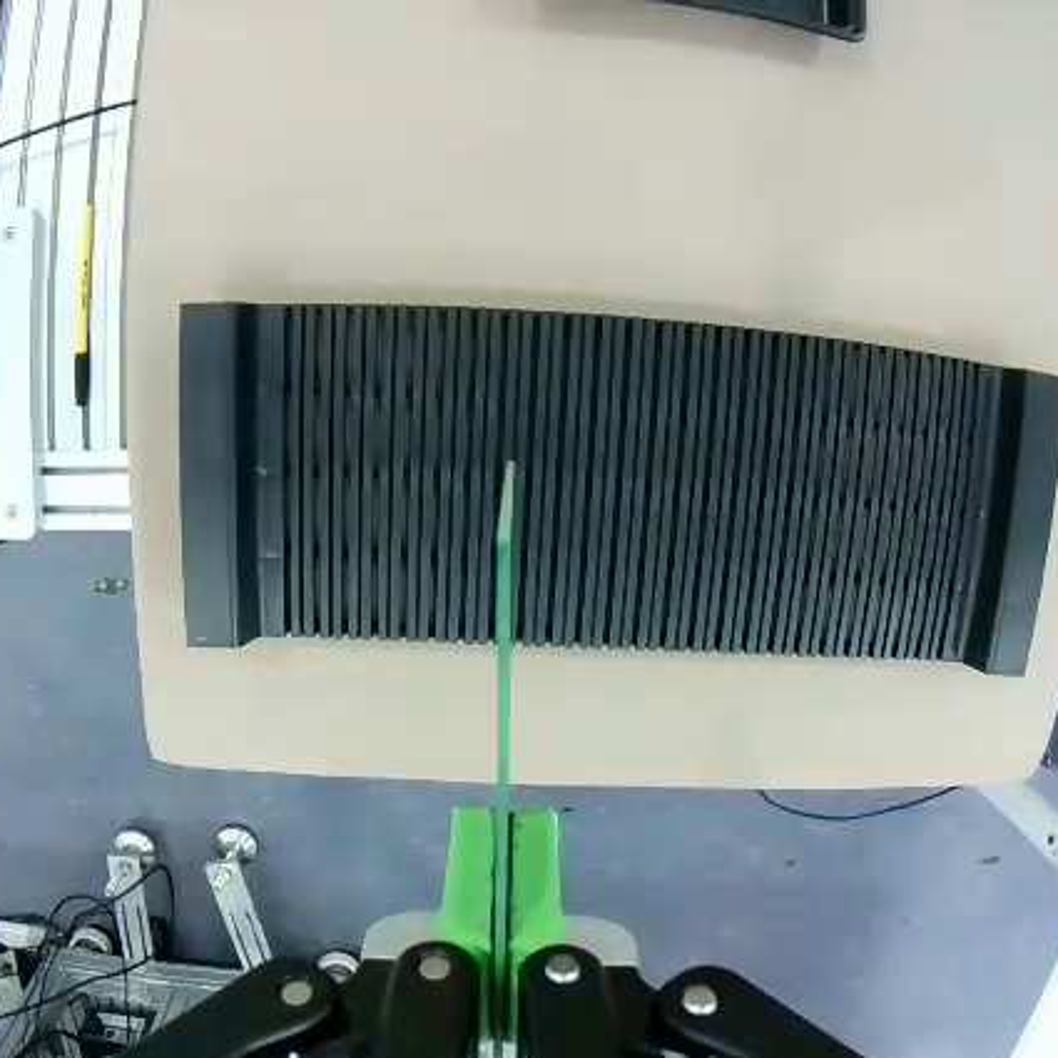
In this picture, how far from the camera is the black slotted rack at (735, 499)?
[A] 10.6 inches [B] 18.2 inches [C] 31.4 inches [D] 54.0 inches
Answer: B
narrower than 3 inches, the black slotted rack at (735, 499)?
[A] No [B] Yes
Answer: A
